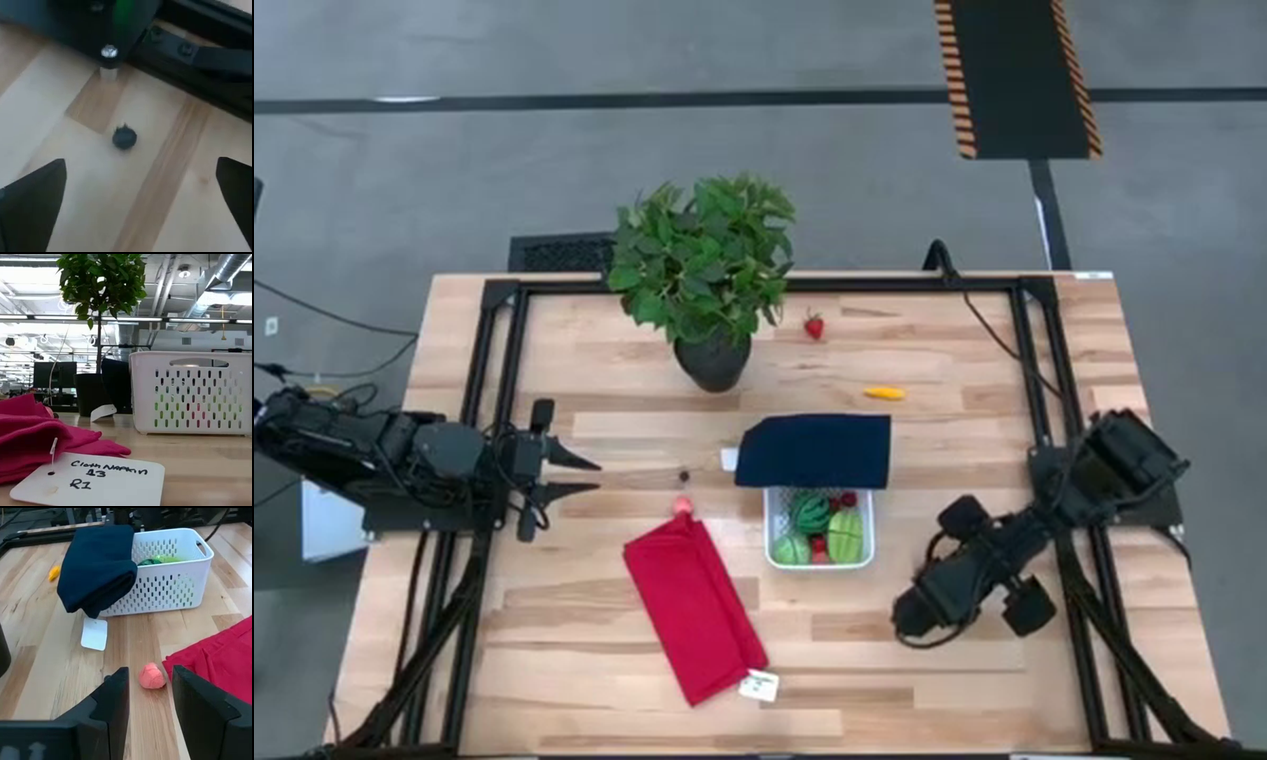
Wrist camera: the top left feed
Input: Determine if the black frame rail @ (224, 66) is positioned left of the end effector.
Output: no
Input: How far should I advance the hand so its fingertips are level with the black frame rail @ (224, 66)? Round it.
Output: Along where the gripper points, the separation between its tips and the black frame rail @ (224, 66) is 4 cm.
